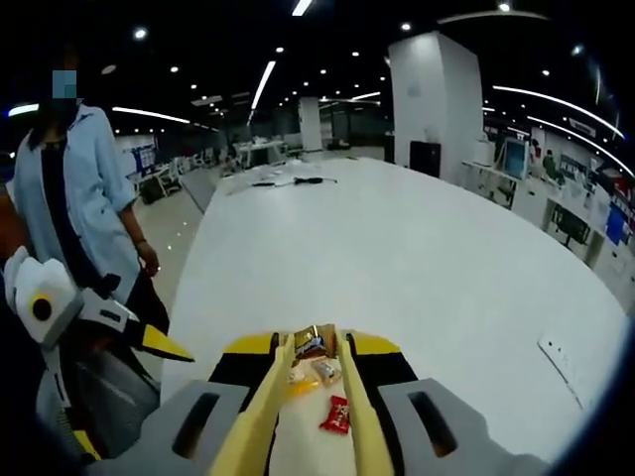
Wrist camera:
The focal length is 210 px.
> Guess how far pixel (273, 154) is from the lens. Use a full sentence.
The range from the camera to pixel (273, 154) is 4.8 meters.
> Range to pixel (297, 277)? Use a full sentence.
The camera sees pixel (297, 277) at a depth of 0.4 meters.
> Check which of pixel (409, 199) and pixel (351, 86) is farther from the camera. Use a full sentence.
Of pixel (409, 199) and pixel (351, 86), the one sitting further away is pixel (351, 86).
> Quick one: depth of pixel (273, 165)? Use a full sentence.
The photo places pixel (273, 165) at a depth of 1.4 meters.
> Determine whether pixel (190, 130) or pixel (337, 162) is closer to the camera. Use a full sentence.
Between pixel (190, 130) and pixel (337, 162), the one closer to the camera is pixel (337, 162).
